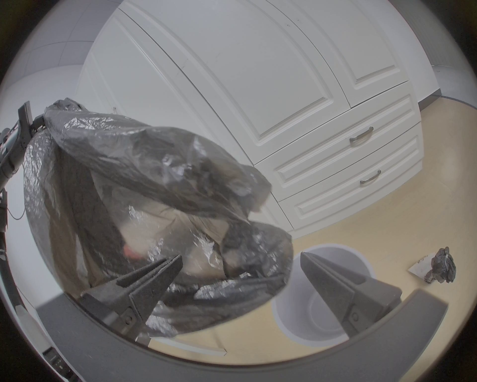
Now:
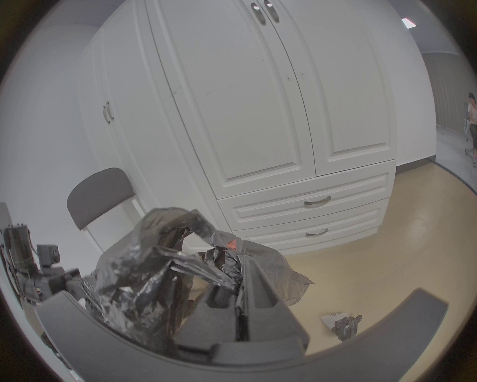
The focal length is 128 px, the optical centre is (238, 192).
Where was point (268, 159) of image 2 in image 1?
[298, 99]
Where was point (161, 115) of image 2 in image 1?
[172, 93]
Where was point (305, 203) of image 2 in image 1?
[350, 141]
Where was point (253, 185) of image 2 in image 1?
[290, 133]
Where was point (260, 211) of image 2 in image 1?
[306, 164]
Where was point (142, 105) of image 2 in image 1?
[151, 93]
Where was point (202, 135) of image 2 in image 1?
[220, 96]
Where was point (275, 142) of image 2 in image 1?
[298, 80]
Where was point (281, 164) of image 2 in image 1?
[312, 102]
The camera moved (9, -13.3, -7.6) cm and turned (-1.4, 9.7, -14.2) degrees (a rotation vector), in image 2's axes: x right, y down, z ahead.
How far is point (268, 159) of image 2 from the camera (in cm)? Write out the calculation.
Match in image 1: (298, 99)
Lens distortion: too large to triangulate
Depth ≈ 42.4 cm
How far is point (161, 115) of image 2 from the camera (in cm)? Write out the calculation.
Match in image 1: (172, 93)
Lens distortion: too large to triangulate
Depth ≈ 39.6 cm
